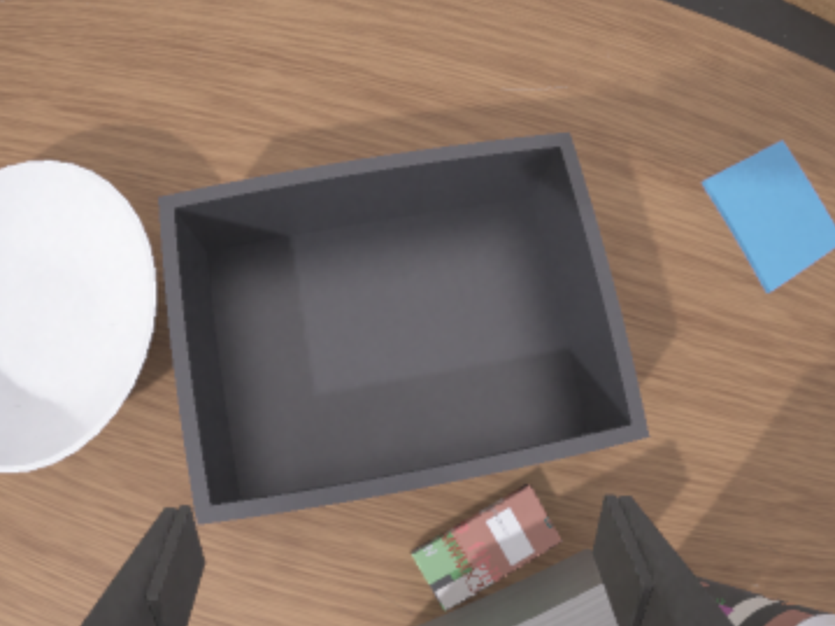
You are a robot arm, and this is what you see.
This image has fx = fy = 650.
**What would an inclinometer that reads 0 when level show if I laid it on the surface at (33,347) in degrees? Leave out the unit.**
0

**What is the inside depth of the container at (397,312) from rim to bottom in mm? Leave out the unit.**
62

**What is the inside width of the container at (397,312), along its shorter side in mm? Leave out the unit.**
131

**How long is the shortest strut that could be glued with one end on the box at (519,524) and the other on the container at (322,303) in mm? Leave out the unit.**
12

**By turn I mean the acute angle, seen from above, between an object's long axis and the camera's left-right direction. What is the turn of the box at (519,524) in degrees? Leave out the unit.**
30

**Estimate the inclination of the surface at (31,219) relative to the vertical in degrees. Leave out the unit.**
45

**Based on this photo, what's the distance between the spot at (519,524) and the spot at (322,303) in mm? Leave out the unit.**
150

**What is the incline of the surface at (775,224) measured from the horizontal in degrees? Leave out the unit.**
0

